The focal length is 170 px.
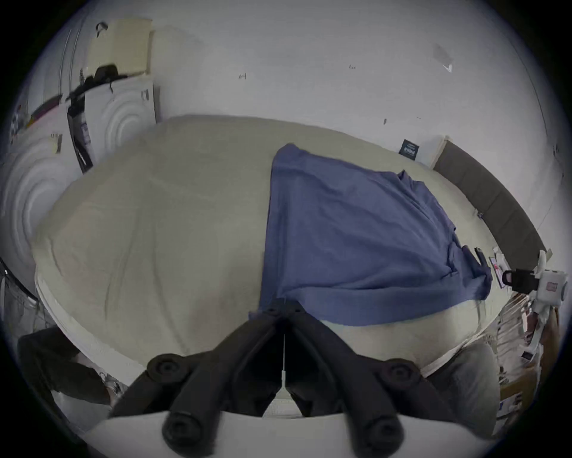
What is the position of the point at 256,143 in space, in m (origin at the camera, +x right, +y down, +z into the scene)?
(-0.100, -0.290, 0.516)

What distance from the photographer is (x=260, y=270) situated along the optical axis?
0.221 m

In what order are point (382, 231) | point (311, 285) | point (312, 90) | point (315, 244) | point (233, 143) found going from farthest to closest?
point (312, 90) → point (233, 143) → point (382, 231) → point (315, 244) → point (311, 285)

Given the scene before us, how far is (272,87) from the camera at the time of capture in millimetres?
804

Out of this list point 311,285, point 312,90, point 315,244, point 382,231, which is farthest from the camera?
point 312,90

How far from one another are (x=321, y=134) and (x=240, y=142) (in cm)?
48.2

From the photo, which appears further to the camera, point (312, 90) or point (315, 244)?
point (312, 90)

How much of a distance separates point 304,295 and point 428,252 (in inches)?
12.92

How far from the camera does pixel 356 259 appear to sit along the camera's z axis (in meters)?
0.265

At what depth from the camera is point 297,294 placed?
0.685 feet

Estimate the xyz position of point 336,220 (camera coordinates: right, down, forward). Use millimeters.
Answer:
(96, -17, 314)

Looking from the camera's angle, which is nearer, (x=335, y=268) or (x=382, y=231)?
(x=335, y=268)

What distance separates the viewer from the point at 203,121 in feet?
2.291

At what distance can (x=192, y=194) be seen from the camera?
0.294m

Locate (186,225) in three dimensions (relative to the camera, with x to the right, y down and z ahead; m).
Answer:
(-0.163, -0.007, 0.244)

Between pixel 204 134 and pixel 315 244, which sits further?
pixel 204 134

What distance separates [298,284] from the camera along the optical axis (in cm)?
22.2

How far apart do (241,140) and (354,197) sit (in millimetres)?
414

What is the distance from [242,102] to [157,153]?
0.760 m

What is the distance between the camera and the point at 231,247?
0.235 metres

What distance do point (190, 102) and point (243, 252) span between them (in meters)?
1.240

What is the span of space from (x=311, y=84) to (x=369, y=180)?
2.748 ft

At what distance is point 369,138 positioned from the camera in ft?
3.359
